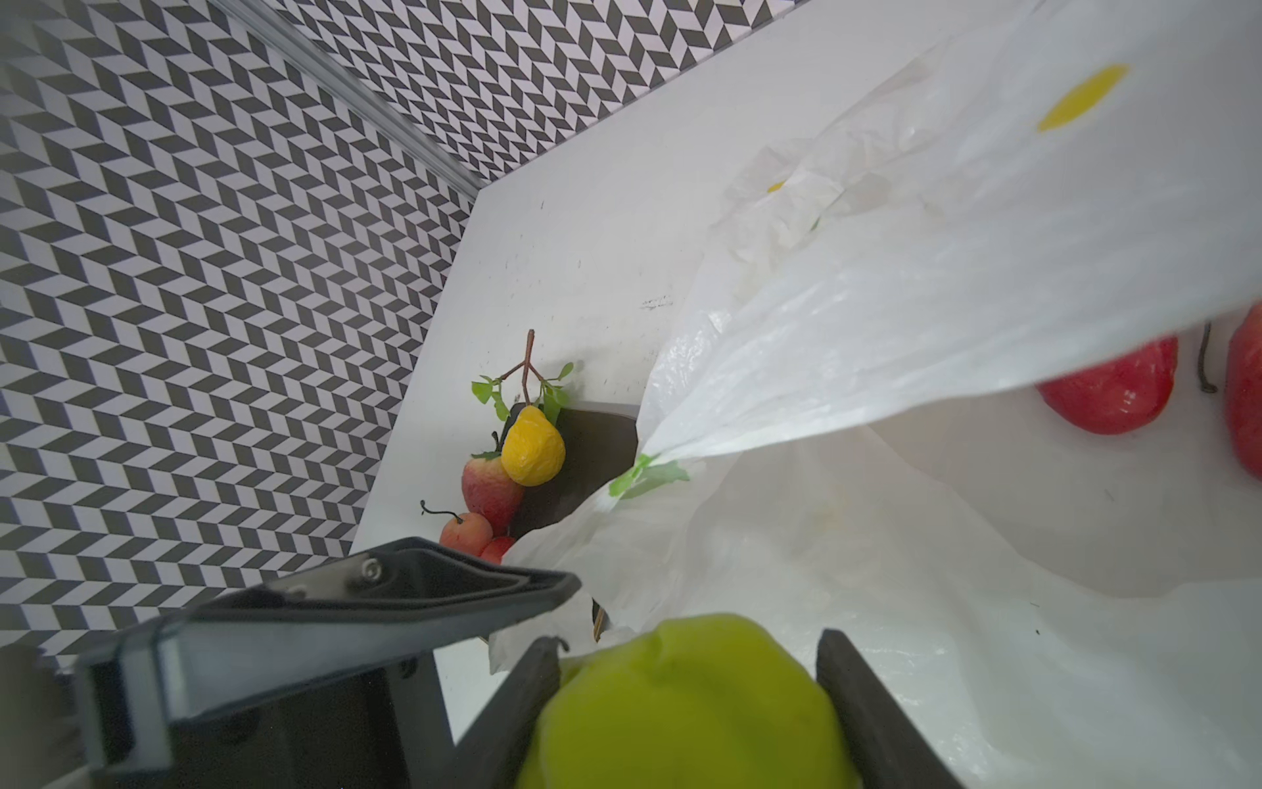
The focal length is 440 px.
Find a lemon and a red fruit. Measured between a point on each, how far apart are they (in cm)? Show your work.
Lemon: pixel (532, 455), depth ≈ 34.7 cm
Red fruit: pixel (493, 494), depth ≈ 36.4 cm
Offset in the image plane ≈ 4.9 cm
Depth offset = 36.4 − 34.7 = 1.7 cm
Total distance = √(offset in the image plane² + depth offset²) = √(4.9² + 1.7²) = 5.2 cm
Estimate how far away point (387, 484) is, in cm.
58.8
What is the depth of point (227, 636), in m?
0.093
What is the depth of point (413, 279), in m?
0.752
